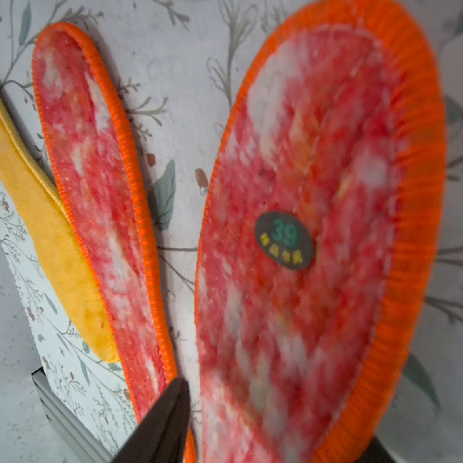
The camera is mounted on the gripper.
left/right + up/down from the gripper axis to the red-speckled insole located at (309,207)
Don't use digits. one centimetre to the right, then six centimetres up
